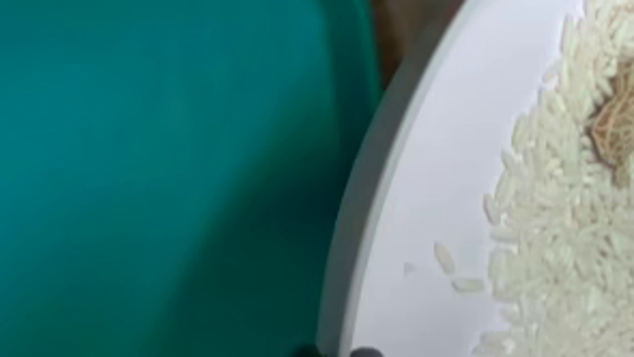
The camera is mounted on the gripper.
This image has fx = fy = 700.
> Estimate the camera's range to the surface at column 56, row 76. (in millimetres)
Its depth is about 255 millimetres.
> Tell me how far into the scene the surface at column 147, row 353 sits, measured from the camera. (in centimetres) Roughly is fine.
26 centimetres.
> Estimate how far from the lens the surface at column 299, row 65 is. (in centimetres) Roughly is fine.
28 centimetres, roughly.
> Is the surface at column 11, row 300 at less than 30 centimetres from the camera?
Yes.
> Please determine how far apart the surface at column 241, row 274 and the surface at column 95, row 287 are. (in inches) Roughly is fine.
I'd say 2 inches.
